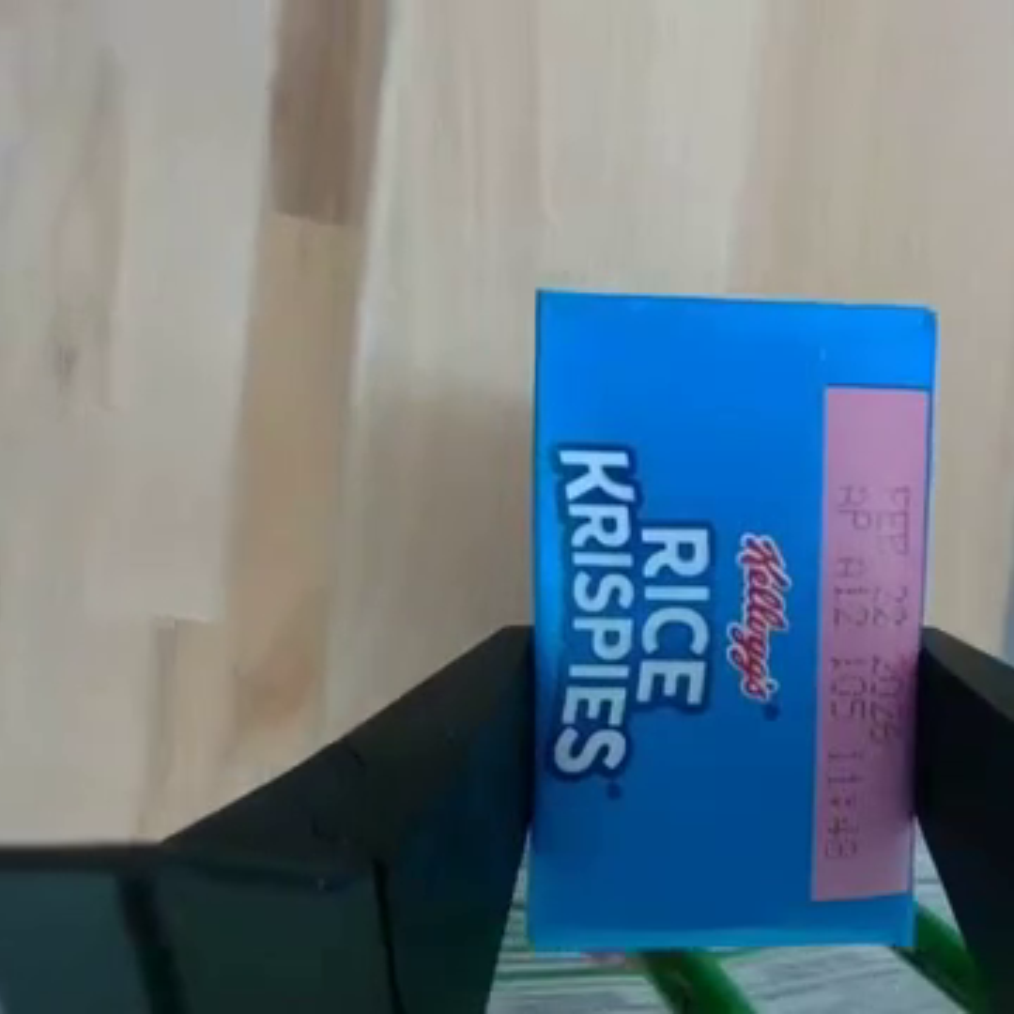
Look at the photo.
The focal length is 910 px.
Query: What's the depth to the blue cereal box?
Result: 4 inches
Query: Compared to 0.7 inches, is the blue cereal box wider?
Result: yep
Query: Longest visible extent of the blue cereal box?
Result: 3 inches
